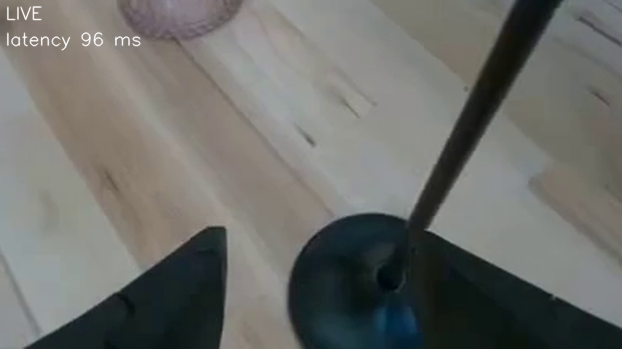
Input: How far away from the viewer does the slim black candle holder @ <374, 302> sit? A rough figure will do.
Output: About 20 cm.
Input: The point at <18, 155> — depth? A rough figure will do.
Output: About 23 cm.
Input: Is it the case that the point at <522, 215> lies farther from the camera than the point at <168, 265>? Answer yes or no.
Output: Yes.
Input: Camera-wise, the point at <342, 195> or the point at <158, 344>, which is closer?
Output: The point at <158, 344>.
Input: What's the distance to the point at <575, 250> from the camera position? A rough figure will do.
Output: About 22 cm.
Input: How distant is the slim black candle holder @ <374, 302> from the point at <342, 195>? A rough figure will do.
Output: About 5 cm.
